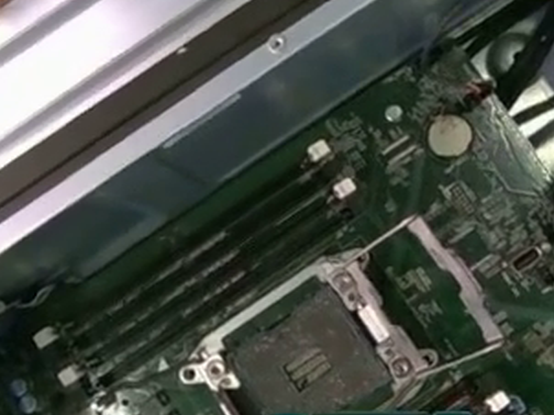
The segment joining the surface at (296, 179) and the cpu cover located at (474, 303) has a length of 9.9 cm.
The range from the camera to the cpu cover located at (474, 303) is 32.2 cm.
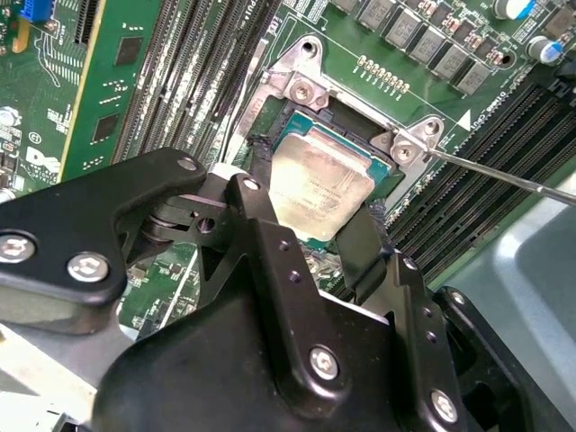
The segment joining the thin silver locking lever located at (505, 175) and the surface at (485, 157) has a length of 4.4 cm.
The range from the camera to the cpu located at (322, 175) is 14.0 cm.
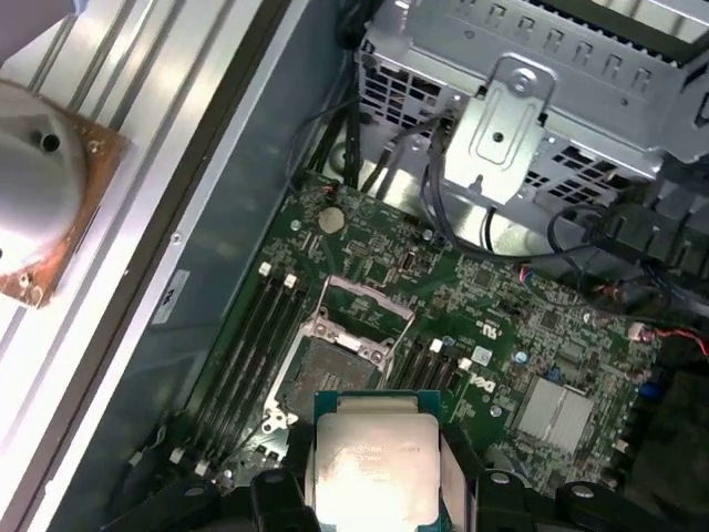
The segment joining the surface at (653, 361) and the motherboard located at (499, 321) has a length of 11.9 cm.
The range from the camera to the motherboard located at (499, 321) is 33.1 cm.
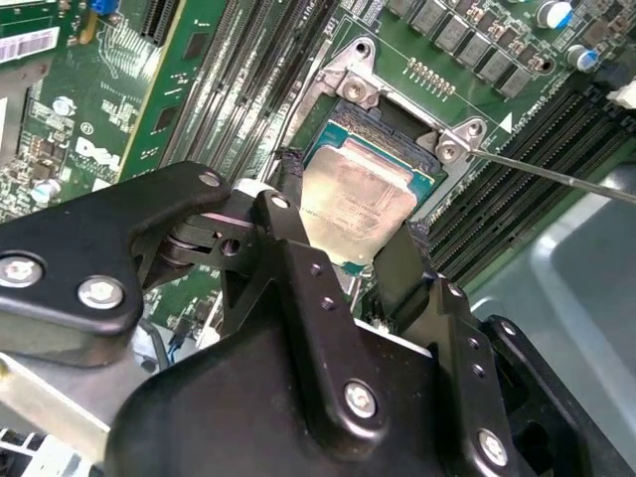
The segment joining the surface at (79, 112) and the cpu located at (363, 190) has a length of 12.3 cm.
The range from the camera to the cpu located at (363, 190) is 14.2 cm.
